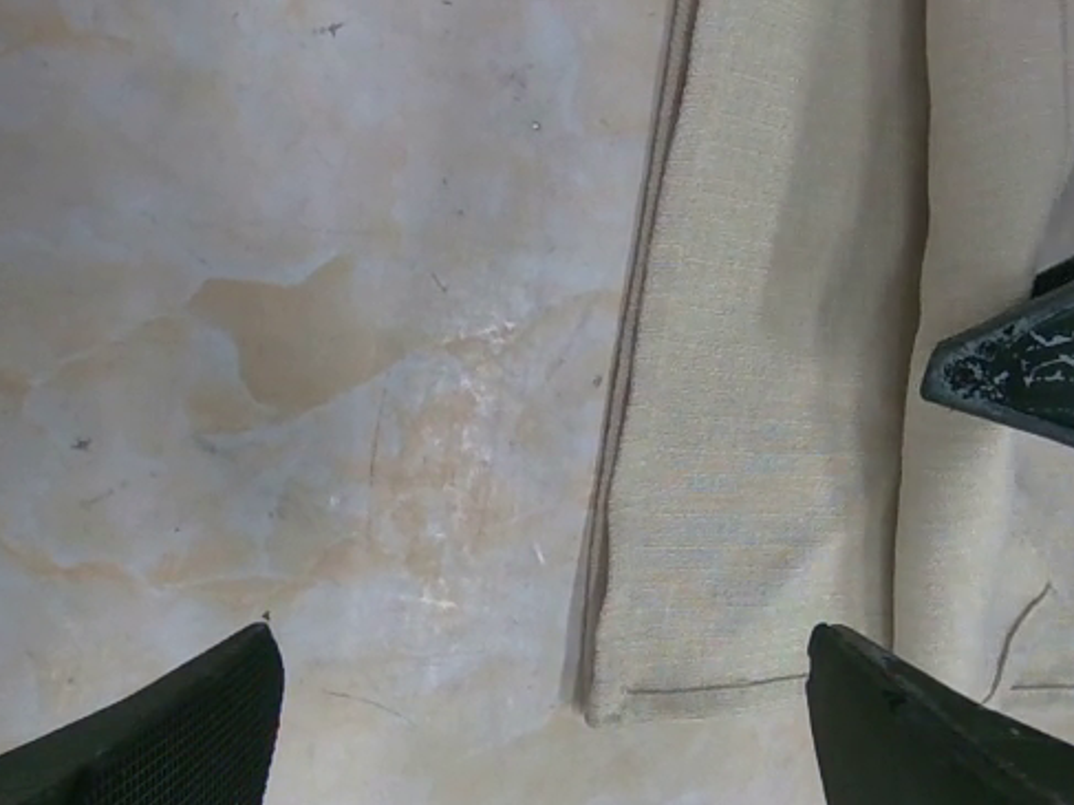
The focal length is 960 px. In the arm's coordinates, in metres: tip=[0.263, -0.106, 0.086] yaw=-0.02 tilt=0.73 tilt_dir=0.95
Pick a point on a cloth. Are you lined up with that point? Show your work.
Cloth: pixel (922, 142)
Going straight down, the gripper lands at: (397, 531)
Error right in the picture ~ 0.141 m
Error up in the picture ~ 0.088 m
Picture right, in the arm's axes = (cos(yaw), sin(yaw)) = (cos(-0.02), sin(-0.02)) = (1.000, -0.020)
Picture up, in the arm's axes = (-sin(yaw), cos(yaw)) = (0.020, 1.000)
Move = error right * picture right + error up * picture up = 0.141 * (1.000, -0.020) + 0.088 * (0.020, 1.000) = (0.143, 0.085) m
New position = tip + move = (0.263, -0.106) + (0.143, 0.085) = (0.406, -0.021) m
Distance to move = sqrt(0.143**2 + 0.085**2) = 0.166 m
Lined up (within 0.02 m)? 0.166 >= 0.02, so no
